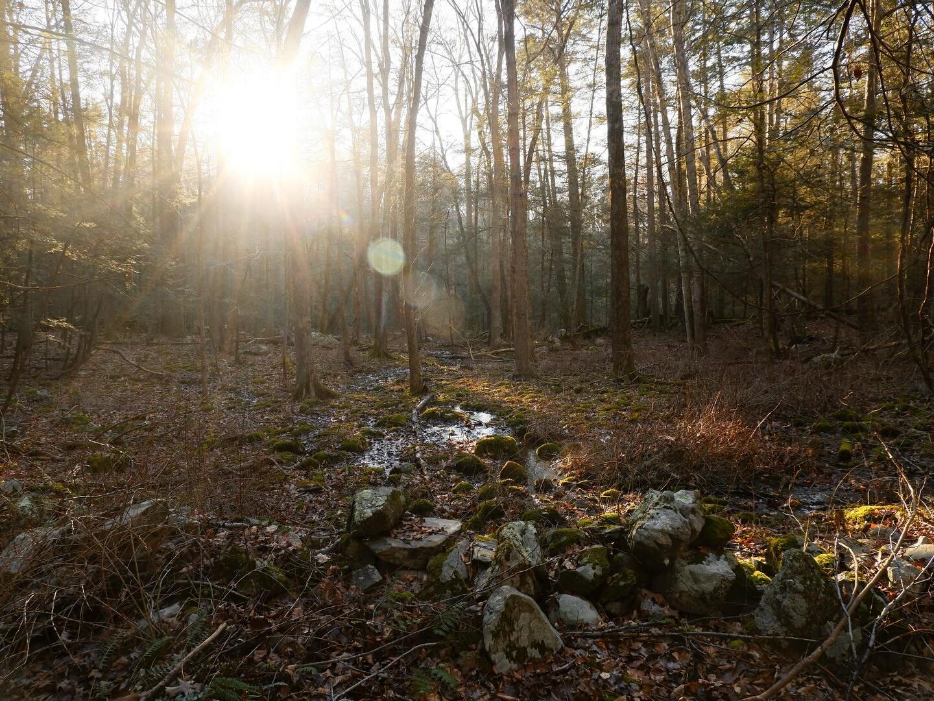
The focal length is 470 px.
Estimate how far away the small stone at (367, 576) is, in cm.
377.5
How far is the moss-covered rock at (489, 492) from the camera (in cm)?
513.3
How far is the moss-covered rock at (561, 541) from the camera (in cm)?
388.1
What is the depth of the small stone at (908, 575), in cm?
291.0
